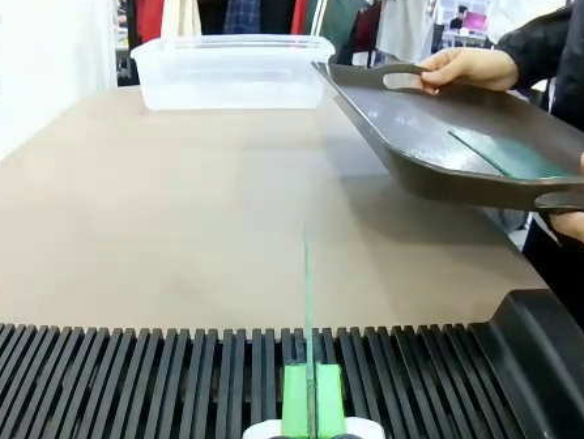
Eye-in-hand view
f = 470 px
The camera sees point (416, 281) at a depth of 334 mm.
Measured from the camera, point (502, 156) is 385 mm away.
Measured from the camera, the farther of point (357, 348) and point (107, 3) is point (107, 3).
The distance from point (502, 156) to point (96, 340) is 350 mm.
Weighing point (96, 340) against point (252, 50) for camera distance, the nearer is point (96, 340).
